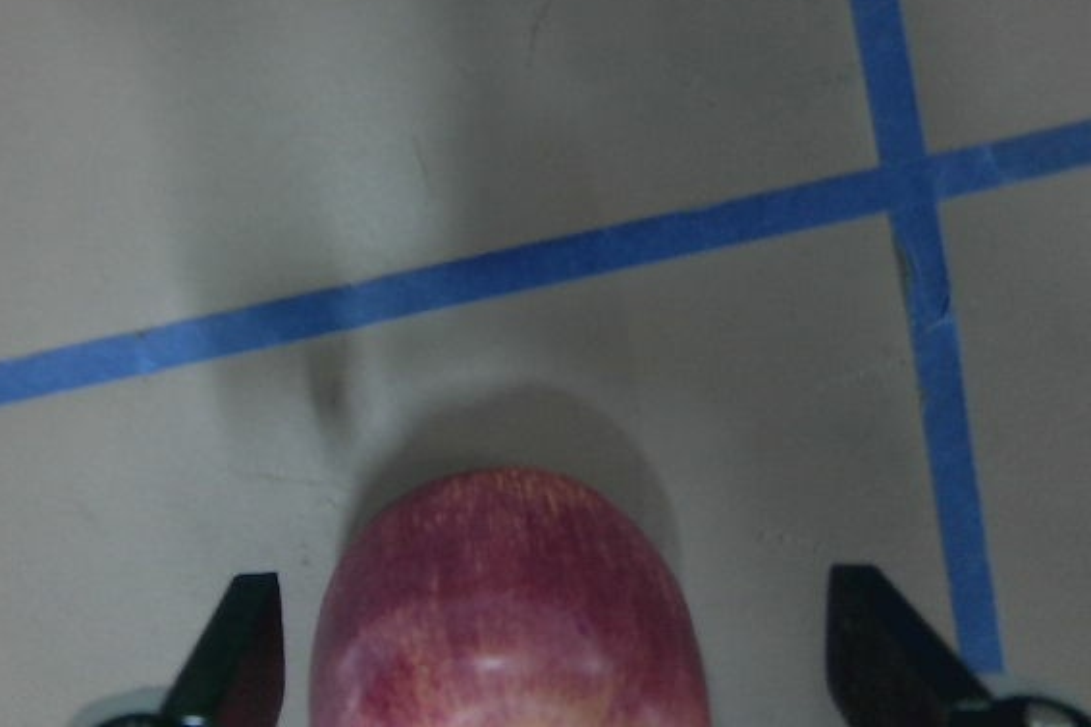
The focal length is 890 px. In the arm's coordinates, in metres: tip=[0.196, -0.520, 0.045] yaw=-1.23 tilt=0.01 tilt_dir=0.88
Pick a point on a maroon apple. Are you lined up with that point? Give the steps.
Maroon apple: pixel (502, 600)
Going straight down, the gripper lands at: (548, 588)
Error right in the picture ≈ -0.009 m
Error up in the picture ≈ 0.005 m
Picture right, in the arm's axes = (cos(yaw), sin(yaw)) = (cos(-1.23), sin(-1.23)) = (0.334, -0.942)
Picture up, in the arm's axes = (-sin(yaw), cos(yaw)) = (0.942, 0.334)
Move = error right × picture right + error up × picture up = -0.009 × (0.334, -0.942) + 0.005 × (0.942, 0.334) = (0.002, 0.010) m
Target = tip + move = (0.196, -0.520) + (0.002, 0.010) = (0.198, -0.510) m
Distance to move = √(0.002² + 0.010²) = 0.010 m
Lined up (within 0.02 m)? 0.010 < 0.02, so yes
